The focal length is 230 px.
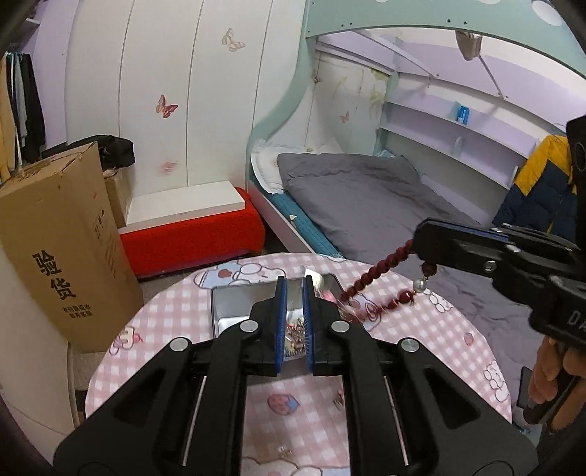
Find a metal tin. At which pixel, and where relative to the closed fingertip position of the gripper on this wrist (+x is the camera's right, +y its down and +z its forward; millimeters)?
(231, 304), offset (-72, 56, 112)

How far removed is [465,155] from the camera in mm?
1145

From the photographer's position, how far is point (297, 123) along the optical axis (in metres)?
1.375

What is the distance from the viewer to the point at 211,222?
104.8 centimetres

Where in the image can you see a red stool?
[194,234]

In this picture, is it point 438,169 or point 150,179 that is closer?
point 150,179

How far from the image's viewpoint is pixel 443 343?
24.6cm

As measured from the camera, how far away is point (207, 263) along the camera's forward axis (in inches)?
45.55

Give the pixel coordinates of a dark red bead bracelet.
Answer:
(370, 275)

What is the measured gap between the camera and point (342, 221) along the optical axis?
90.3 cm

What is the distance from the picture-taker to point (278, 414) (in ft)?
0.552

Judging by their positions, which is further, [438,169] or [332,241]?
[438,169]

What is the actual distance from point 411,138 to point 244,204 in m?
1.300

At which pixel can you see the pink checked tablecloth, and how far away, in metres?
(421, 330), 0.269 metres

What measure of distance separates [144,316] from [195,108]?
1138mm

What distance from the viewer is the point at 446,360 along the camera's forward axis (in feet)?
0.722

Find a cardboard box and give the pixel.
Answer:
(62, 249)

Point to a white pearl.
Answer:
[420,285]

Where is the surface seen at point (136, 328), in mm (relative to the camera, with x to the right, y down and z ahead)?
(-200, 131, 213)

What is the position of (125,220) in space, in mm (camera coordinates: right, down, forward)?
(-785, -25, 838)

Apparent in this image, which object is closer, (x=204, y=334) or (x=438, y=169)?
(x=204, y=334)

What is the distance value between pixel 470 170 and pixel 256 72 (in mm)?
1491

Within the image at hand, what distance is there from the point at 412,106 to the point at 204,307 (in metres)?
1.792
